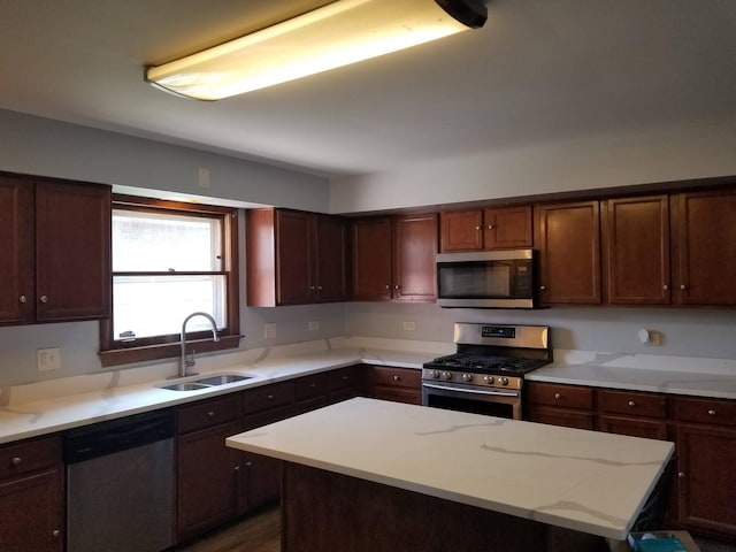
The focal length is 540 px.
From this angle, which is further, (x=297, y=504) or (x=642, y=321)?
(x=642, y=321)

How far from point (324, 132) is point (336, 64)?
112 cm

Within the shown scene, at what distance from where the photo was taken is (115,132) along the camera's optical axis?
3020mm

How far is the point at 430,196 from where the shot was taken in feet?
13.4

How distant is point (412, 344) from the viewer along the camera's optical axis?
4707 mm

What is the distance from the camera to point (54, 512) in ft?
8.04

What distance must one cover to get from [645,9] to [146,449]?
290 centimetres

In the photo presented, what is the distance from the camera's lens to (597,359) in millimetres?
3828

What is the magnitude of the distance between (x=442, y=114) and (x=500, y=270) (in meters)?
1.47

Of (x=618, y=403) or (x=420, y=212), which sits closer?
(x=618, y=403)

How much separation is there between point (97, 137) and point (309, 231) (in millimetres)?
1784

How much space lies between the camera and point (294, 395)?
370 centimetres

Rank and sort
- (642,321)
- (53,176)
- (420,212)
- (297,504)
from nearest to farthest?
1. (297,504)
2. (53,176)
3. (642,321)
4. (420,212)

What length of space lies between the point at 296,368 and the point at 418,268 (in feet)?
4.22

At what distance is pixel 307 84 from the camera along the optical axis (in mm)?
2311

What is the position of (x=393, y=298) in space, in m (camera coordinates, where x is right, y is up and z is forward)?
(0.22, -0.19, 4.53)

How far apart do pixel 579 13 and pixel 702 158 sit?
6.07ft

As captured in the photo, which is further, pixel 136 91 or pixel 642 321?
pixel 642 321

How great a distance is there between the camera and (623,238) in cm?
349

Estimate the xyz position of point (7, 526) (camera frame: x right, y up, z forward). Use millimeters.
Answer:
(-1527, -1060, 2287)

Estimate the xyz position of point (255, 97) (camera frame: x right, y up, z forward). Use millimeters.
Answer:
(-513, 818, 2469)

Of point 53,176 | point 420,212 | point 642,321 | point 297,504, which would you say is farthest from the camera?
point 420,212

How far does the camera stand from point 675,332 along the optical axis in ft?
11.7
